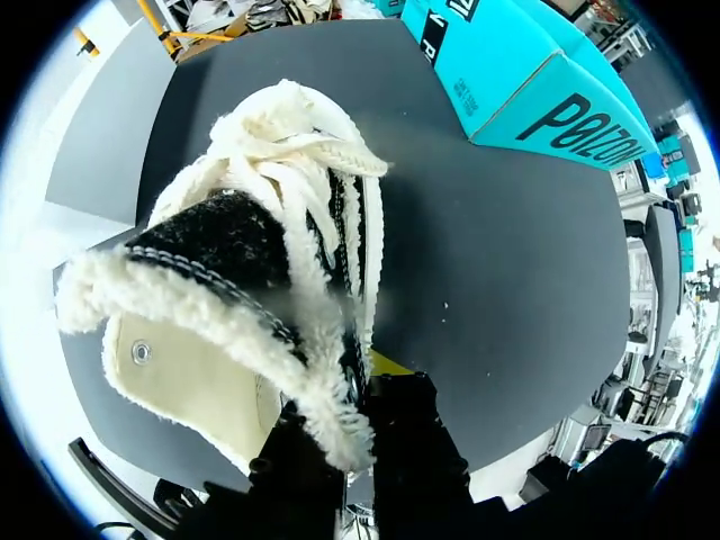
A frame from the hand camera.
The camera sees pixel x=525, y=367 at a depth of twenty-one centimetres.
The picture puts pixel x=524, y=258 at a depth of twenty-one centimetres.
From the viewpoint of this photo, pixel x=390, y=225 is twenty centimetres away.
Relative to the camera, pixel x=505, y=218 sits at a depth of twenty-one centimetres.
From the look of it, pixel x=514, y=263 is twenty-one centimetres from the camera.
